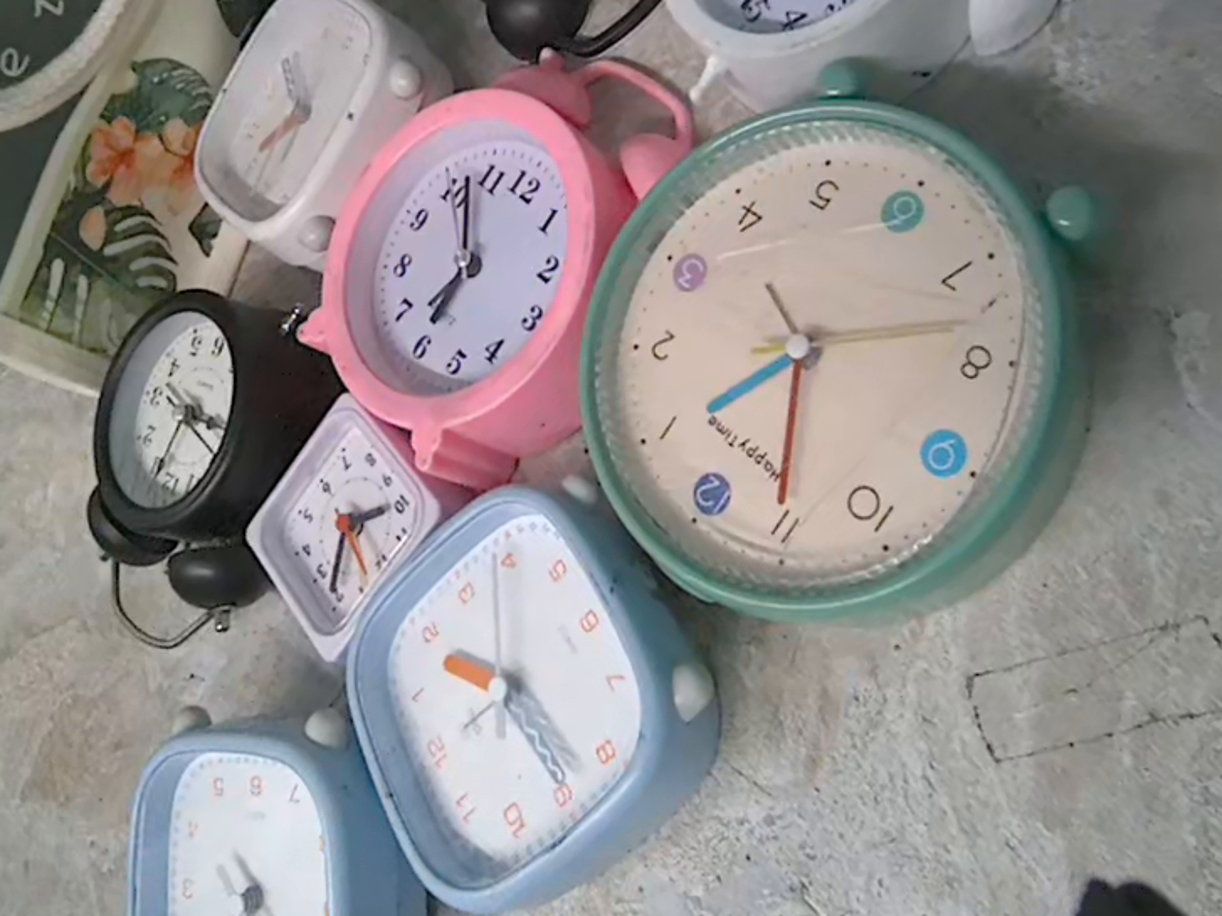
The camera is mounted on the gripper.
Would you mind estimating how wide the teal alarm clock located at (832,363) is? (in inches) About 4.9 in, judging by the image.
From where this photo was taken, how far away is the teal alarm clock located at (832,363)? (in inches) Looks like 11.3 in.
